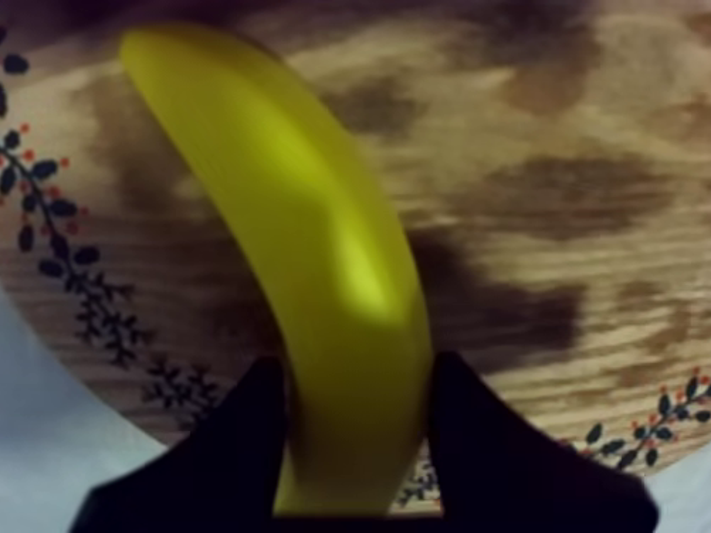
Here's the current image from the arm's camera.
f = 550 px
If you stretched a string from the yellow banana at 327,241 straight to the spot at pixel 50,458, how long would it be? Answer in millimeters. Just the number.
156
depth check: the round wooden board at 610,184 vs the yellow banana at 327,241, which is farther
round wooden board
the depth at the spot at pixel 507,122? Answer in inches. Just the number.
5.3
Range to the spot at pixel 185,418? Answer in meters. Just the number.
0.158
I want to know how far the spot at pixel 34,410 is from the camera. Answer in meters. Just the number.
0.170
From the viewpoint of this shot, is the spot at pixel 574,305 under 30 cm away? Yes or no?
Yes
